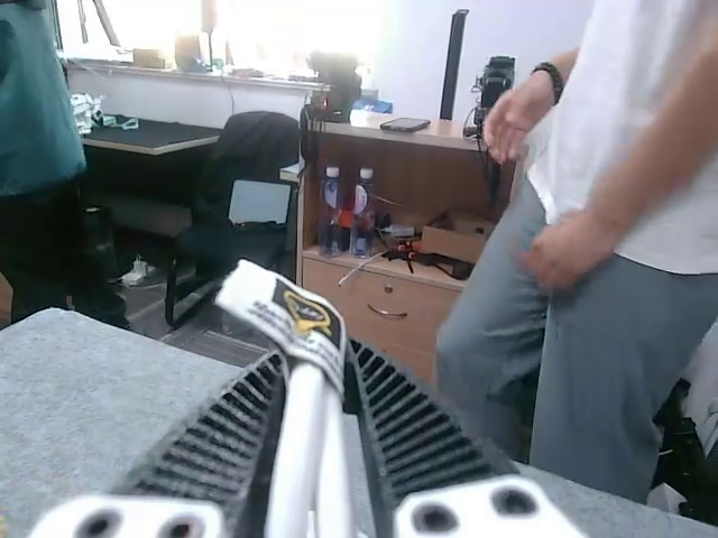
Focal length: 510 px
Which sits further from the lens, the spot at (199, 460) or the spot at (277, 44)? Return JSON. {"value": "spot at (277, 44)"}
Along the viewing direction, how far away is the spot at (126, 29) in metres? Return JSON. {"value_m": 2.46}
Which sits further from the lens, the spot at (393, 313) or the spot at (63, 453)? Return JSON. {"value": "spot at (393, 313)"}
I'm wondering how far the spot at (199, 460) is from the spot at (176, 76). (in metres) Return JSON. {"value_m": 2.33}
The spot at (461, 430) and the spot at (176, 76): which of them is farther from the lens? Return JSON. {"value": "spot at (176, 76)"}
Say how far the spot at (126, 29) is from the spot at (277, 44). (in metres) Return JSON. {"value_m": 0.87}
